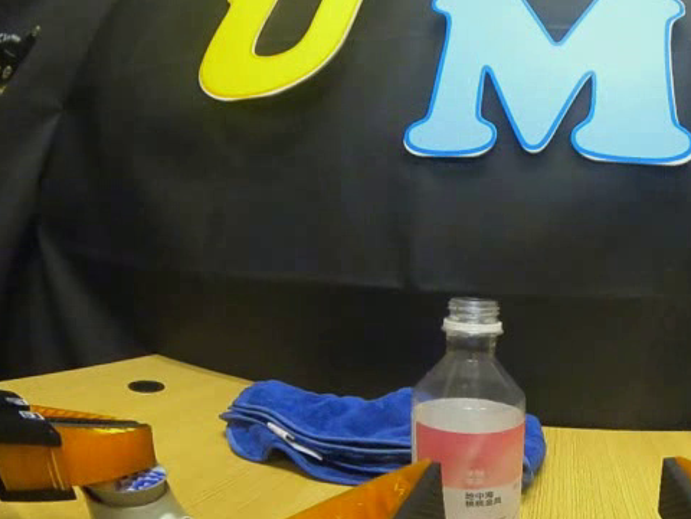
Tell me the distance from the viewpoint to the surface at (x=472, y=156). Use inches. Roughly 21 in from the viewpoint.
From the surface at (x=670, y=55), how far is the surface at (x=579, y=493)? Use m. That's roughly 0.60 m.
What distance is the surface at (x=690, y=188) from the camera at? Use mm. Somewhere near 420 mm.
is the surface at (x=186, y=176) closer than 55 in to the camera yes
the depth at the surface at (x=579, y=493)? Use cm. Close to 33 cm.
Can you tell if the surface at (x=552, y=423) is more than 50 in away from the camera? no
